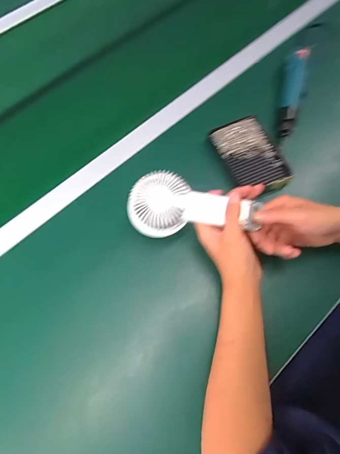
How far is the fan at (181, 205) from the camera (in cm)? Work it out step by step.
Edge pixels: (126, 204), (263, 204)
Physical size ≈ 19.1 cm
Size in the image = 263 - 126 = 137 px
Focal length ≈ 300 px
Depth = focal length · physical size / size in the image = 300 · 19.1 / 137 = 41.8 cm
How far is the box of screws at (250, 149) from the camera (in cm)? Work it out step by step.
Edge pixels: (232, 121), (273, 191)
Physical size ≈ 13.9 cm
Size in the image = √((273 - 232)² + (191 - 121)²) = 81 px
Depth = focal length · physical size / size in the image = 300 · 13.9 / 81 = 51.5 cm
